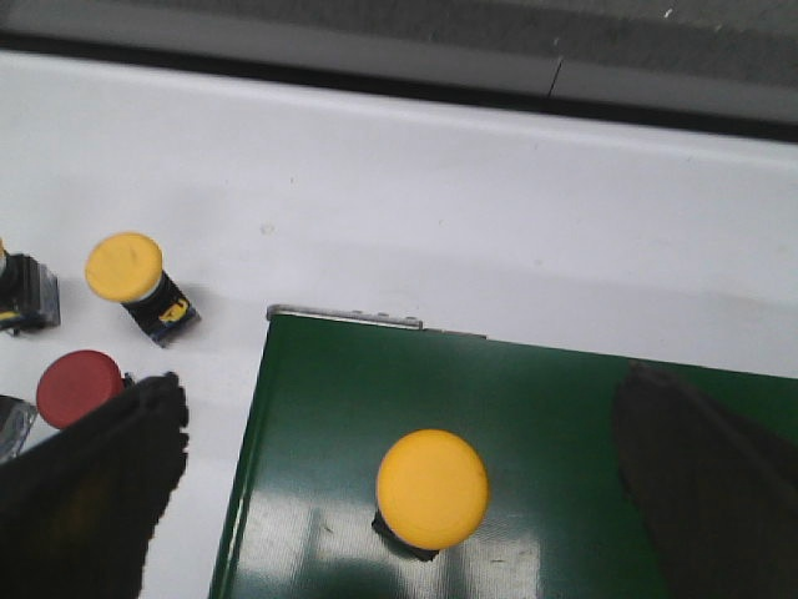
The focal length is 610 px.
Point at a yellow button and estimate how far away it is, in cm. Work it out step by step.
Pixel: (433, 492)
Opposite edges: (377, 489), (488, 489)
Span in the image = 488 - 377 = 111 px
Real span ≈ 4.1 cm
Distance = focal length · real span / span in the image = 610 · 4.1 / 111 = 22.5 cm
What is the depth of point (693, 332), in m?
0.376
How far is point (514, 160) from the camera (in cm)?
43.0
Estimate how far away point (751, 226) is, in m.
0.410
